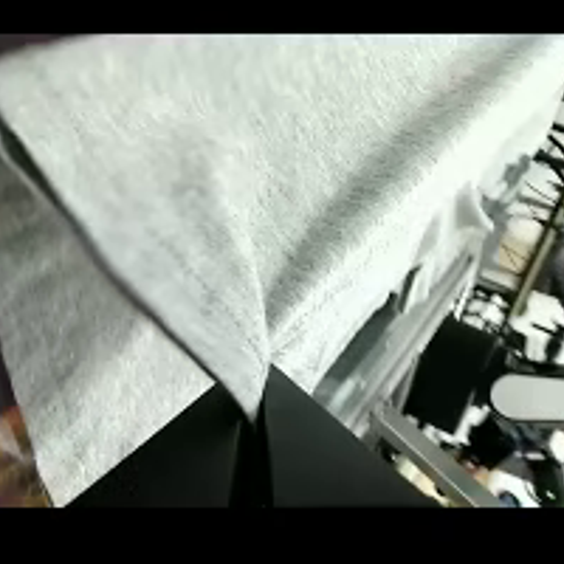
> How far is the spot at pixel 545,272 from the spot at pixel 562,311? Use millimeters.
approximately 221 millimeters
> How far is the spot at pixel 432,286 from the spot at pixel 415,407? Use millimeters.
approximately 153 millimeters
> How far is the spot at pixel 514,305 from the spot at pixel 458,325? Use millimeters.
approximately 2374 millimeters
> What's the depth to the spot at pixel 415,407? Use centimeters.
approximately 84.8 centimeters
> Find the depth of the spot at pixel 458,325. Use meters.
approximately 0.828 meters
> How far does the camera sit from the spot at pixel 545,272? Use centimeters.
approximately 314.6 centimeters
